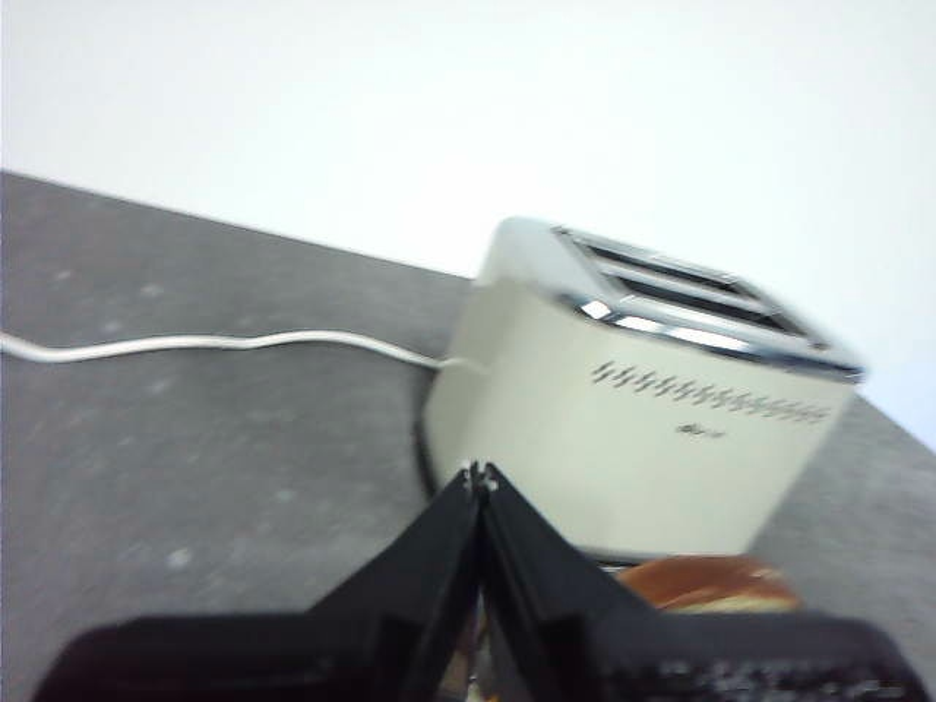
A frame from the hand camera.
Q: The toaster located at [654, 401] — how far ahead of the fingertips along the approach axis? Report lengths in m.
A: 0.223 m.
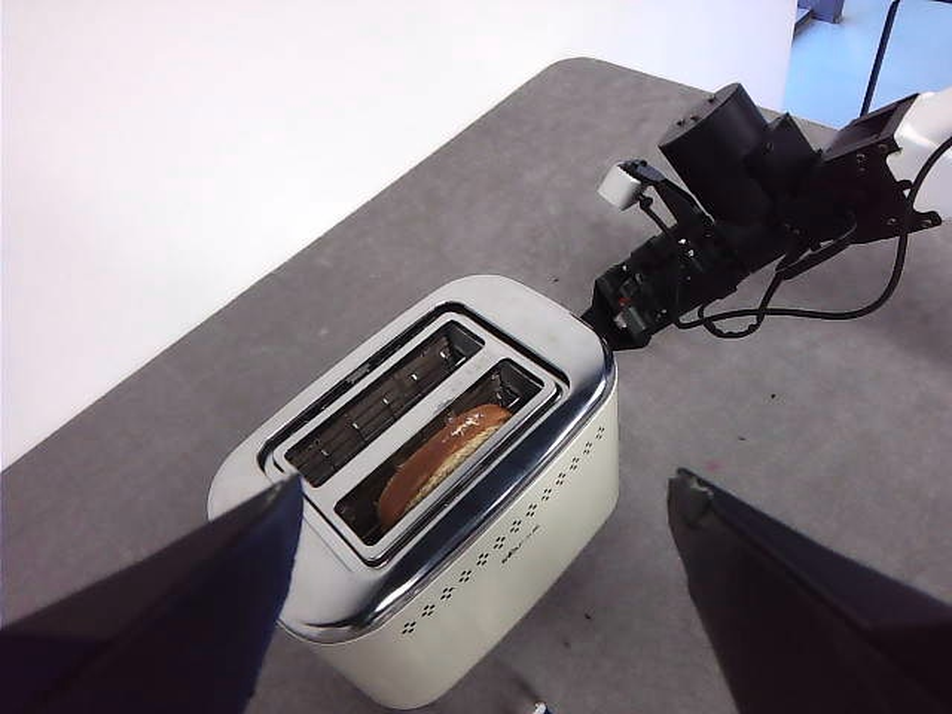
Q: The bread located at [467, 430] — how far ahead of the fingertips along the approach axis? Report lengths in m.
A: 0.247 m.
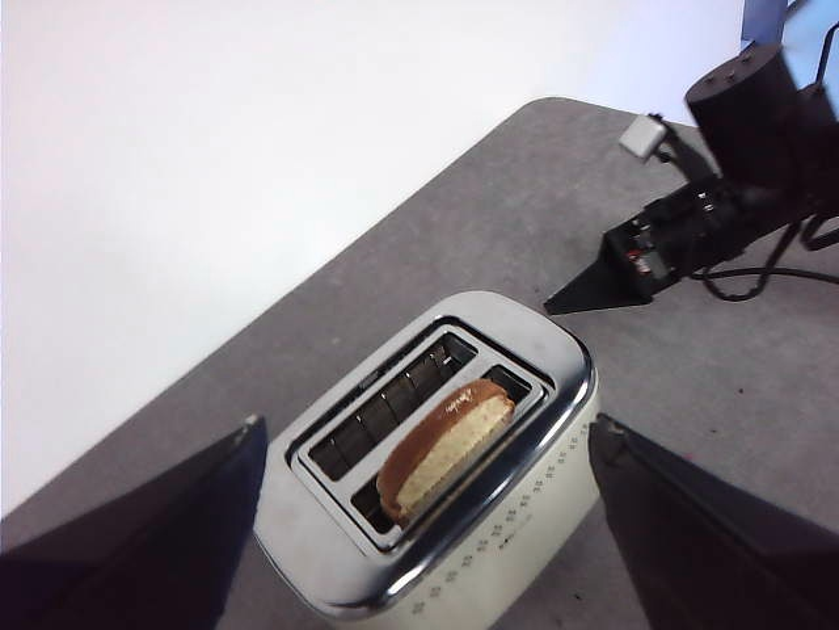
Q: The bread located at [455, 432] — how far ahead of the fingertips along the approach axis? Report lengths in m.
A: 0.196 m.
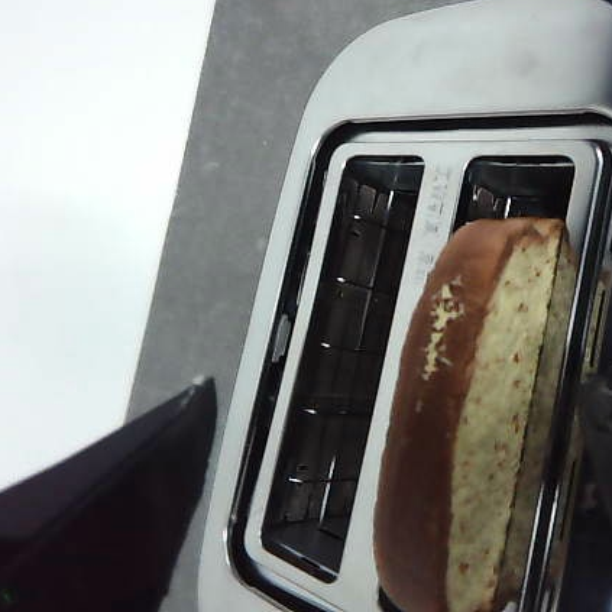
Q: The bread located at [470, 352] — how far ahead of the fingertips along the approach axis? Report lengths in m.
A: 0.019 m.
